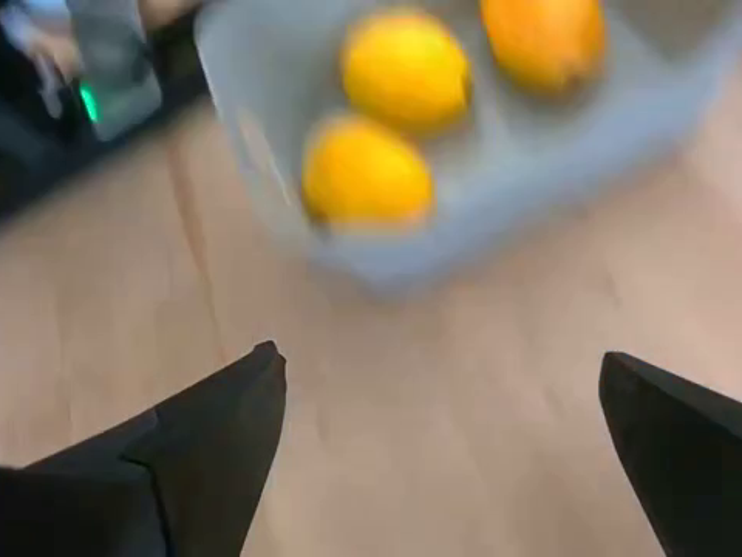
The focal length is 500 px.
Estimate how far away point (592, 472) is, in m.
0.19
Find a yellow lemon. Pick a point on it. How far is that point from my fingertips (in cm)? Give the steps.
Where the fingertips would meet: pixel (452, 367), depth: about 10.9 cm
Yellow lemon: pixel (546, 33), depth: about 21.4 cm
Forward = object depth - fingertip depth = 21.4 - 10.9 = 10.5 cm
Right of the fingertips: about 5.1 cm
Down from the fingertips: about -12.5 cm
Straight-line distance = sqrt(forward^2 + right^2 + down^2) = sqrt(10.5^2 + 5.1^2 + (-12.5)^2) = 17.1 cm
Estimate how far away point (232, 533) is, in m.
0.08
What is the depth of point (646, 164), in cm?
22.3
